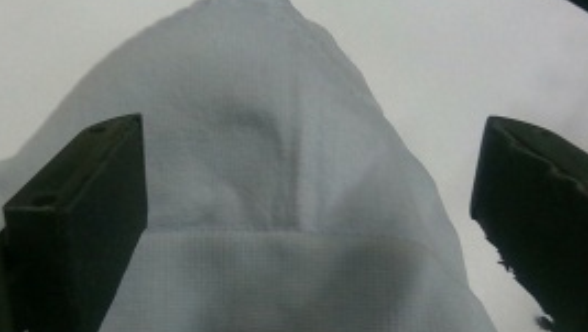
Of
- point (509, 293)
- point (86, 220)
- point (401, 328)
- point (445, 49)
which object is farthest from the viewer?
point (445, 49)

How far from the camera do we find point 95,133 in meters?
0.084

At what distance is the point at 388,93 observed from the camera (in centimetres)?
27.6

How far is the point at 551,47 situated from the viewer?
33.4 cm

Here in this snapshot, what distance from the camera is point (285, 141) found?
0.102 metres

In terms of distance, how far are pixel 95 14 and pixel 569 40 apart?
318mm

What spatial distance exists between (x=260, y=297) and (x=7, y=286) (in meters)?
0.048

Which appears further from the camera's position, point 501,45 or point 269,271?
point 501,45

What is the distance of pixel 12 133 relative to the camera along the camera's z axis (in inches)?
8.17

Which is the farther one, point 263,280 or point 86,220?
point 263,280

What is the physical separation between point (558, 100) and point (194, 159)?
11.10 inches

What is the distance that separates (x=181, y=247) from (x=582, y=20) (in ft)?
1.227

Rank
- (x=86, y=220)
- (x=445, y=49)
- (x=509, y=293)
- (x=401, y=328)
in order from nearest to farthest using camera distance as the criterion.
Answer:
(x=86, y=220)
(x=401, y=328)
(x=509, y=293)
(x=445, y=49)

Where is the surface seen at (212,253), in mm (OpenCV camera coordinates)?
(-16, 18, 96)

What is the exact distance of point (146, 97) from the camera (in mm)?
115

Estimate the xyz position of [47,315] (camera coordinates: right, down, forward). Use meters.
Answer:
(-0.034, 0.021, 0.066)

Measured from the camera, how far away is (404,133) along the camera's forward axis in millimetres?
265

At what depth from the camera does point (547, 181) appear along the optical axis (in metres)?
0.082

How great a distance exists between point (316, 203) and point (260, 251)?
0.59 inches

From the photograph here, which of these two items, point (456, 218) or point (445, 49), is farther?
point (445, 49)

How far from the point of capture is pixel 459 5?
0.333 metres

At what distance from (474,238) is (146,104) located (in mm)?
187

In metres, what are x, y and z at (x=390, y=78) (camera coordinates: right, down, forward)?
(0.057, -0.052, 0.282)
